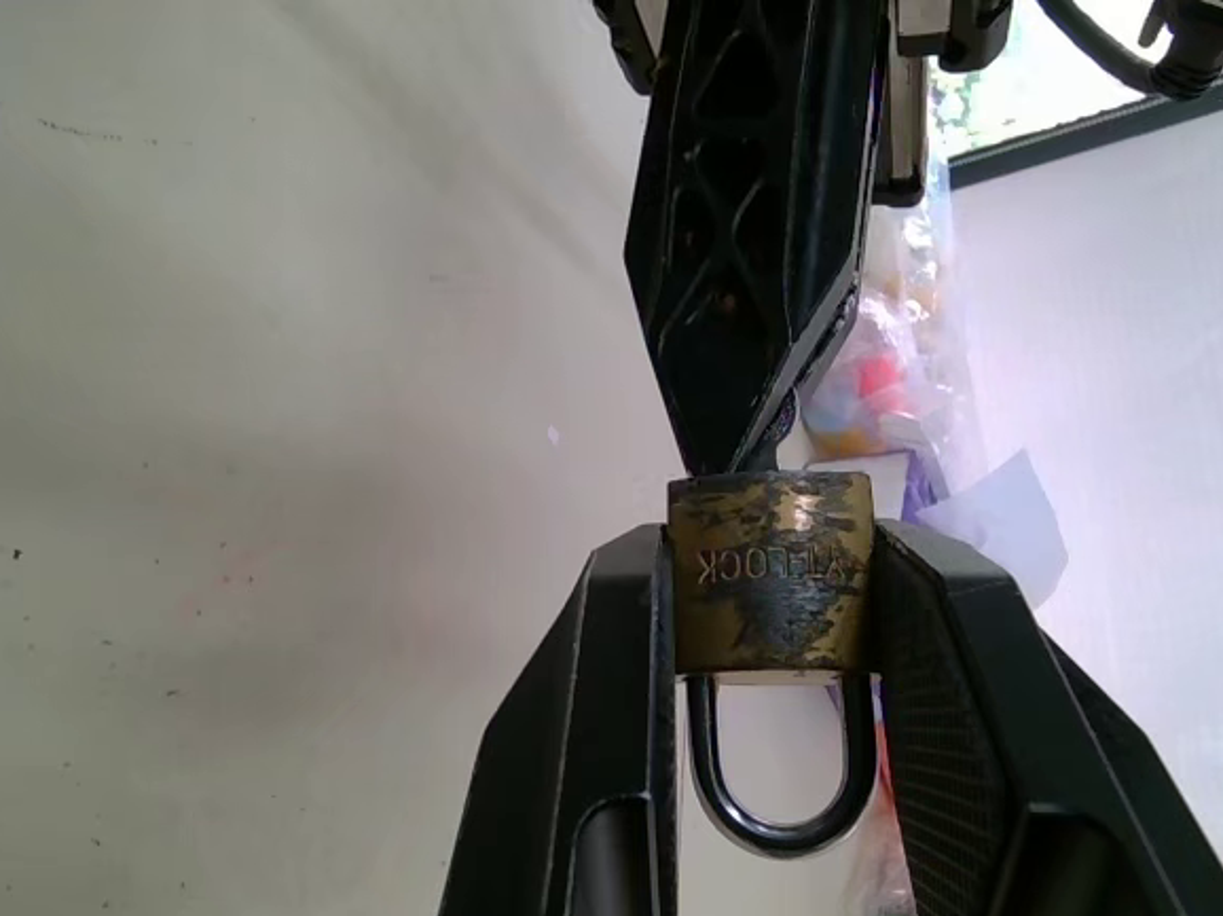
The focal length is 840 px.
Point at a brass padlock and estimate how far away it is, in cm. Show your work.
Position in the image: (771, 568)
Opposite edges: (769, 472), (772, 669)
Span in pixels = √((772 − 769)² + (669 − 472)²) = 197 px
Physical span ≈ 2.2 cm
Depth = focal length × physical span / span in pixels = 840 × 2.2 / 197 = 9.4 cm
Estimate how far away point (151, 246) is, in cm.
15.7
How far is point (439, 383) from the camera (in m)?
0.227
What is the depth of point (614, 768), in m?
0.061
